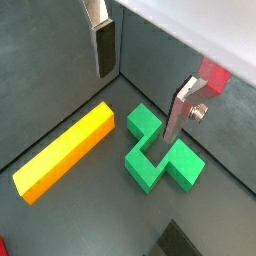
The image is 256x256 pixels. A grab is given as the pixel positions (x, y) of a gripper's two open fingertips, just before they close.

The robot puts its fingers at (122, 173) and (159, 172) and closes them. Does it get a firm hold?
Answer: No

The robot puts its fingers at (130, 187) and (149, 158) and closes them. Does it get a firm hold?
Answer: Yes

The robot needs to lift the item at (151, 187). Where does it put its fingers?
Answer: [[123, 181], [154, 160]]

